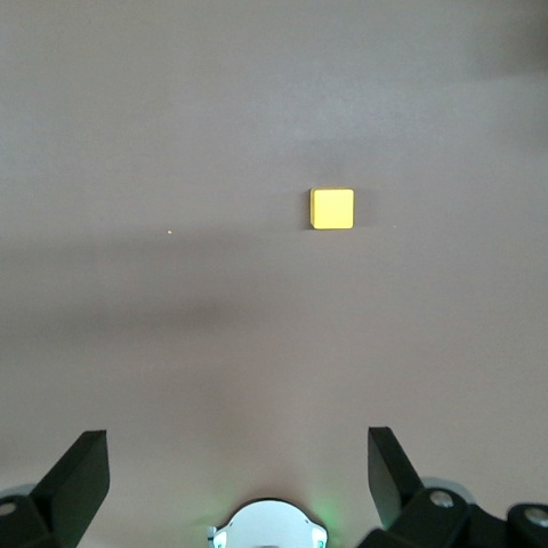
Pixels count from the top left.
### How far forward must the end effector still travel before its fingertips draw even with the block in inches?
16.2 inches

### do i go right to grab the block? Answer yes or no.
yes

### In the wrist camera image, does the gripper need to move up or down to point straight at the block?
up

